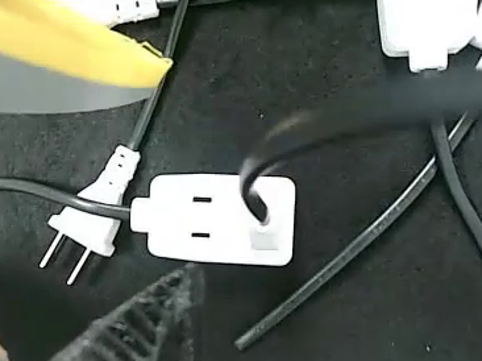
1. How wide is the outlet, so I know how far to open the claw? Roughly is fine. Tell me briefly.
The outlet: about 30 millimetres.
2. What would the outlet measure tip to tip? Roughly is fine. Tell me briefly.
Looks like 57 millimetres.
